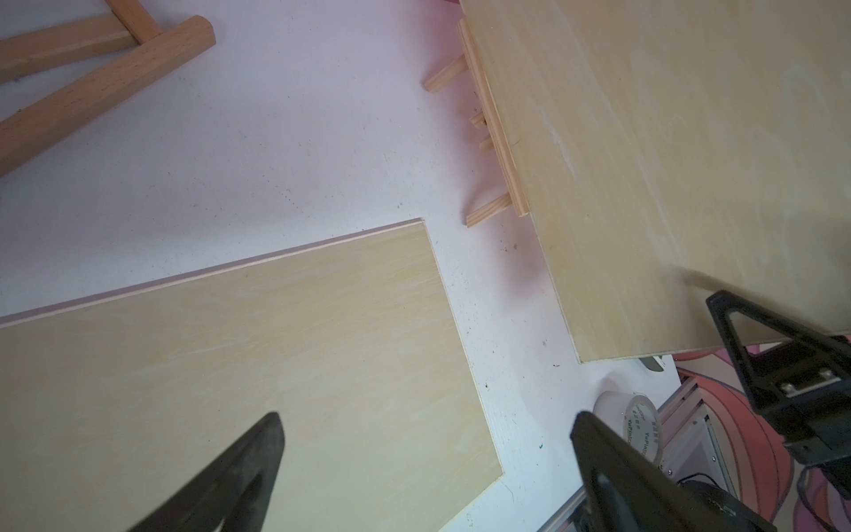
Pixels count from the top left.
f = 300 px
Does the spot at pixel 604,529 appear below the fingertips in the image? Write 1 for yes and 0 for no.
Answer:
1
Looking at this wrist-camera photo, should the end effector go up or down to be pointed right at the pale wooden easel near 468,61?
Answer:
up
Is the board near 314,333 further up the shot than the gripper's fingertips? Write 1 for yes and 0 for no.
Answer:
1
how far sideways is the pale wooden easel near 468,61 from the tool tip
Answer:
right: 5.2 centimetres
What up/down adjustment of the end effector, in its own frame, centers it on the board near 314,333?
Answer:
down: 10.0 centimetres
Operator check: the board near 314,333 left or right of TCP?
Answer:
left
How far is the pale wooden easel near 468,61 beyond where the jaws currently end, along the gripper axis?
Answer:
37.3 centimetres
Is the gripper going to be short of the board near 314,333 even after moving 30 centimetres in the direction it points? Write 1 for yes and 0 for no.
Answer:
0
